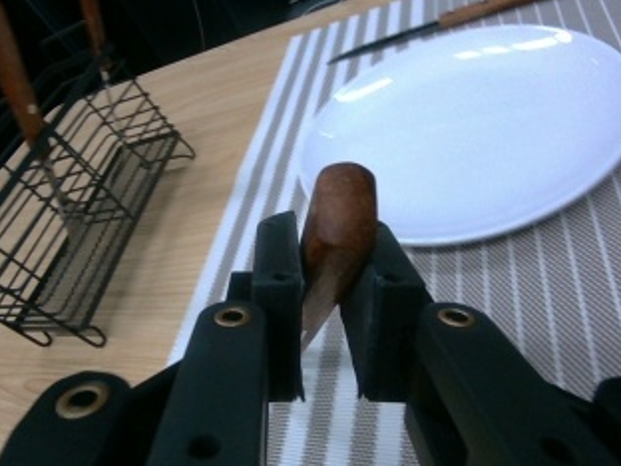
Say how far the surface at (381,257) is from the surface at (500,319). Measure in cm. Return JSON.
Answer:
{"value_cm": 14.7}
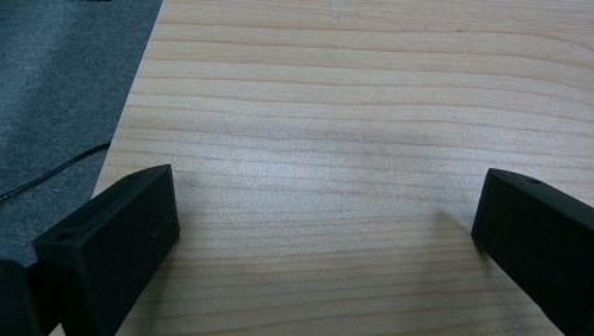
Say how far the surface at (250,55) is from the surface at (405,39). Measure in cm. Return JSON.
Answer:
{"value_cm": 6.8}
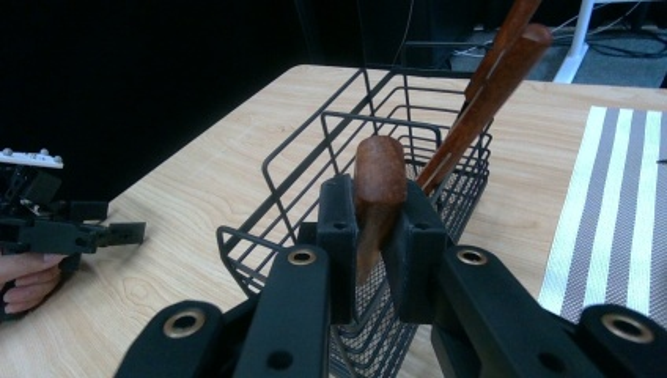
Say how far the surface at (625,188) is from the surface at (538,265). Measure in cm. Return JSON.
Answer:
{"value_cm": 11.7}
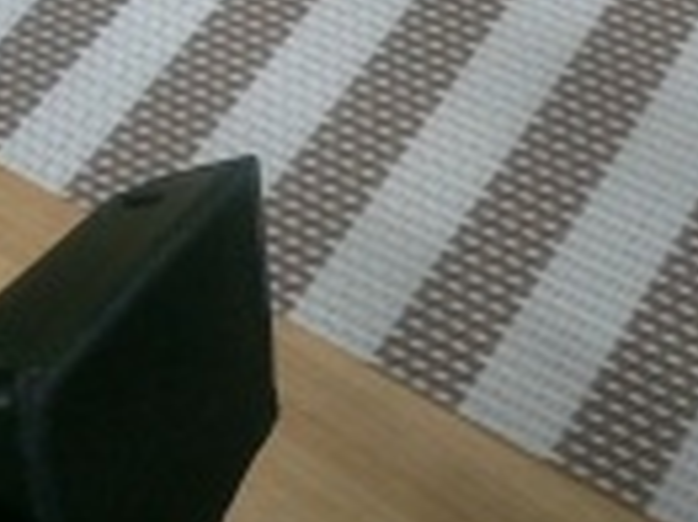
Say how far the surface at (471,50) is from the surface at (695,77). Measure in cm. Return JSON.
Answer:
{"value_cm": 2.8}
